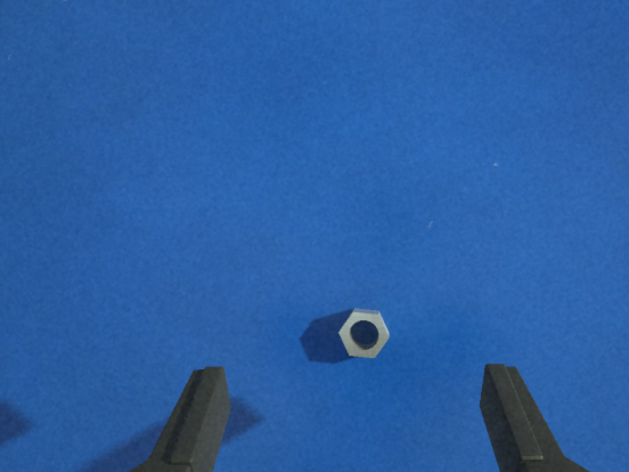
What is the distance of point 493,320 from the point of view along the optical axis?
0.177 metres

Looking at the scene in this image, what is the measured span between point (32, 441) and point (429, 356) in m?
0.164

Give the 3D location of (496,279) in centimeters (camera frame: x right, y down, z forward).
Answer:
(6.8, 1.6, 17.6)

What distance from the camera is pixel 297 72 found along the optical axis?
186 millimetres

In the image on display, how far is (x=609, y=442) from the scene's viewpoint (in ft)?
0.562

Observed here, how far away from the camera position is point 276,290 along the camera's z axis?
0.189 m

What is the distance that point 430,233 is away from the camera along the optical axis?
0.589 feet

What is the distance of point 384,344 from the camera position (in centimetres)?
18.3

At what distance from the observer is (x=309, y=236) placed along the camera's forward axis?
18.6 centimetres

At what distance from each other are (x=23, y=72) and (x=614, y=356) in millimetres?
252

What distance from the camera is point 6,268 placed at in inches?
8.08

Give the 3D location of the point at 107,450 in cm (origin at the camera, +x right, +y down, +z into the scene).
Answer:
(-8.2, 8.6, 20.0)

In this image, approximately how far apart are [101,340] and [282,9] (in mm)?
147
